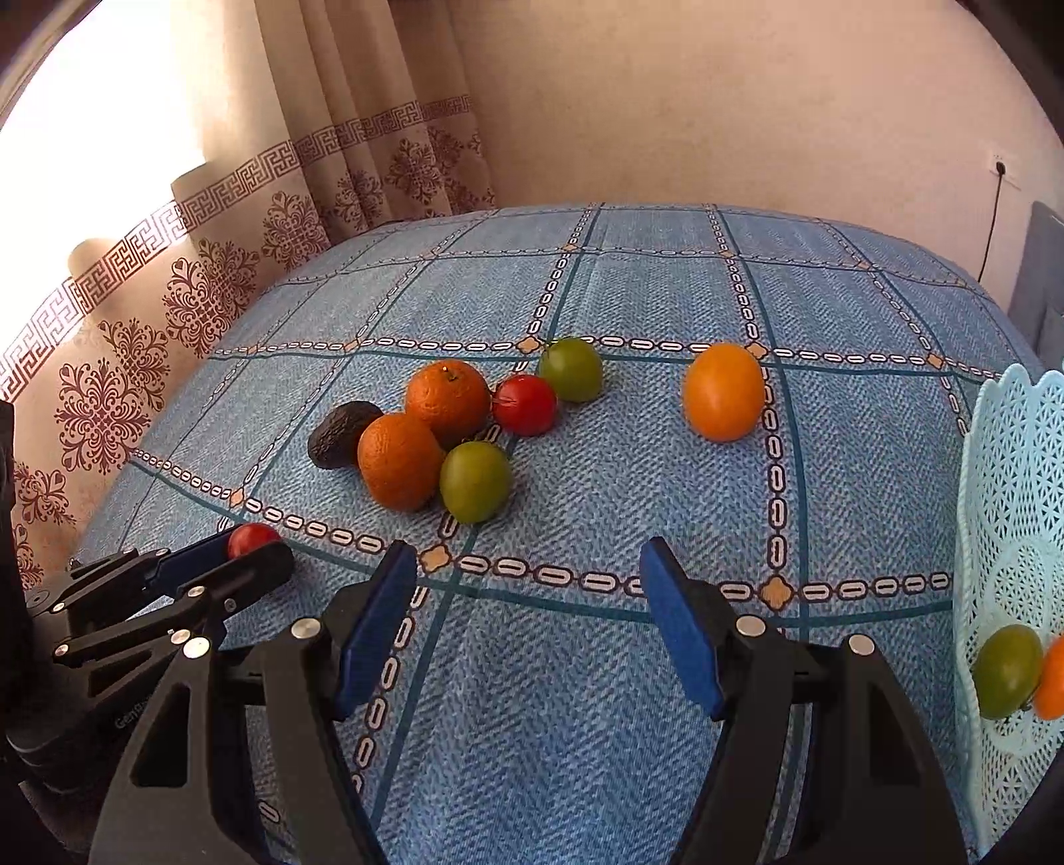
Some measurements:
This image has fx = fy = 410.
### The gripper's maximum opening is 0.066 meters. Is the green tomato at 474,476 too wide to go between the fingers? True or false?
False.

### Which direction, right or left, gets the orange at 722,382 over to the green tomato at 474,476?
left

